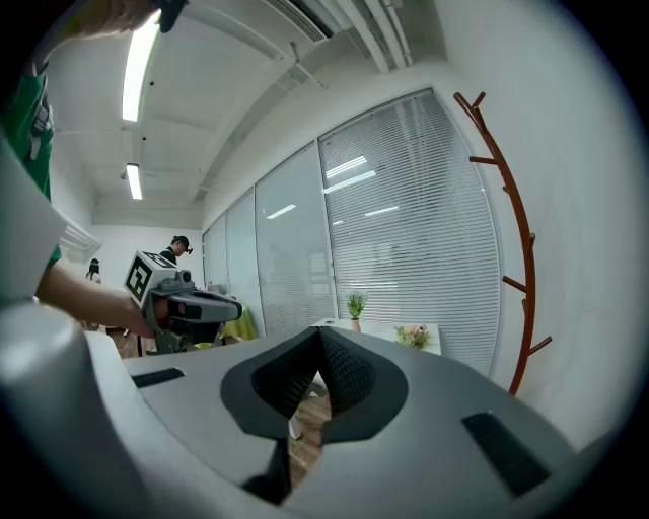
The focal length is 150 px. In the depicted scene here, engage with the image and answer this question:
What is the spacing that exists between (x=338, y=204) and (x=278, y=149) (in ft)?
3.983

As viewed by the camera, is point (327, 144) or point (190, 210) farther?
point (190, 210)

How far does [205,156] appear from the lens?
2217 mm

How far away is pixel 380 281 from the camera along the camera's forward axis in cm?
100.0

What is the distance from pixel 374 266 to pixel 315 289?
54.9 centimetres

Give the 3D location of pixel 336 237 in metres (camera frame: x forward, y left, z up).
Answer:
(1.201, -0.101, 0.135)

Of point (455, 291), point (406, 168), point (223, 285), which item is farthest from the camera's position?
point (223, 285)

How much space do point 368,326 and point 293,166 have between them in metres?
1.657

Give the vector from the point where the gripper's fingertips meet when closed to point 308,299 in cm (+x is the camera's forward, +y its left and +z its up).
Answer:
(124.6, 12.5, -35.3)

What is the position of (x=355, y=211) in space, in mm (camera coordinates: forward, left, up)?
(1111, -239, 326)

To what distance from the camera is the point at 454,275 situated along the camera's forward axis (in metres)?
0.736

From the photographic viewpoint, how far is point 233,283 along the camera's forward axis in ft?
7.493

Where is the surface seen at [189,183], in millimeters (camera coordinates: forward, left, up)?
(2788, 3223, 1703)

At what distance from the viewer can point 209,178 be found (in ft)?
9.673

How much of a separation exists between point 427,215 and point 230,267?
8.915ft

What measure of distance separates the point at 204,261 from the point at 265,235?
10.250 ft

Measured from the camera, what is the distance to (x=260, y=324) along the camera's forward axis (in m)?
1.827

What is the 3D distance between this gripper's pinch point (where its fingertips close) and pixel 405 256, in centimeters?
96.4

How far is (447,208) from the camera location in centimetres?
76.0

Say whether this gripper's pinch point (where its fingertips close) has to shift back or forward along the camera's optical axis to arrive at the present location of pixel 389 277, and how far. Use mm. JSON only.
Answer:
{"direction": "forward", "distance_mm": 858}

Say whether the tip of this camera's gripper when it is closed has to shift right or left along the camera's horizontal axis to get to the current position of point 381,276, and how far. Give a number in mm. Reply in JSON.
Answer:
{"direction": "right", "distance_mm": 402}

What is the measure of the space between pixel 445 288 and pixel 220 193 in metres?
3.841

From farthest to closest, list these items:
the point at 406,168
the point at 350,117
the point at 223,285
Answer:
the point at 223,285, the point at 350,117, the point at 406,168

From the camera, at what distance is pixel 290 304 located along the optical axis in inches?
58.74

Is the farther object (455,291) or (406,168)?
(406,168)

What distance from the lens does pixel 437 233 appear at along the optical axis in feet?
2.625

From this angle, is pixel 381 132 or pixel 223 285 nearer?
pixel 381 132
